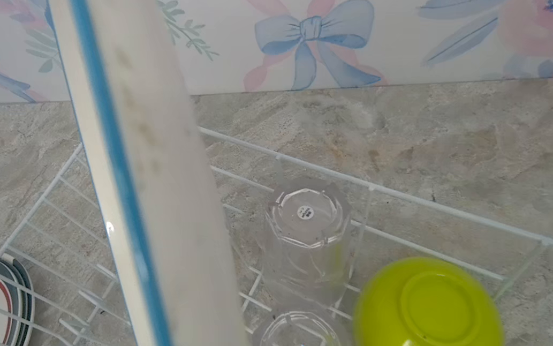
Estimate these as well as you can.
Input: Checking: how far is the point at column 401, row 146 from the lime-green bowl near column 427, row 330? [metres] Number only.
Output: 0.231
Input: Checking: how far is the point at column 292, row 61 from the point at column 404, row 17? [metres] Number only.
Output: 0.142
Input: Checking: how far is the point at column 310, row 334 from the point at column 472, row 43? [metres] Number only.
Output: 0.388
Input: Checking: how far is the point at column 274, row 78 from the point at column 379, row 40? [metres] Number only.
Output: 0.144
